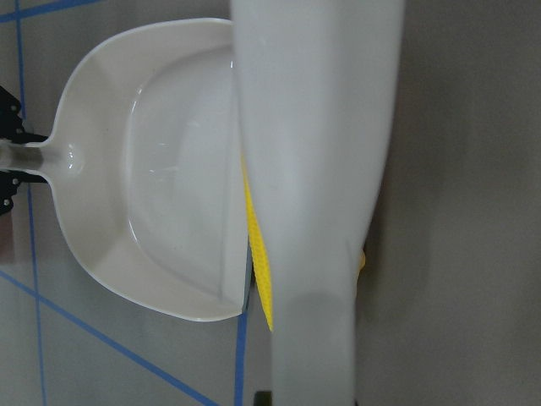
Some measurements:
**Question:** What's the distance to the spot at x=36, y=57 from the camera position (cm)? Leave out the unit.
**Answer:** 49

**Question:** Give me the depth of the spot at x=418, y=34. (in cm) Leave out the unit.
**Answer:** 23

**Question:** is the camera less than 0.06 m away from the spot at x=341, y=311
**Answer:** No.

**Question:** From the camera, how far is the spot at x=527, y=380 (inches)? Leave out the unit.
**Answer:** 9

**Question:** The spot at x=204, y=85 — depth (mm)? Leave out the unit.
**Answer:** 330

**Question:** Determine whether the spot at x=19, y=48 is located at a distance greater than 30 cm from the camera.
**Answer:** Yes.

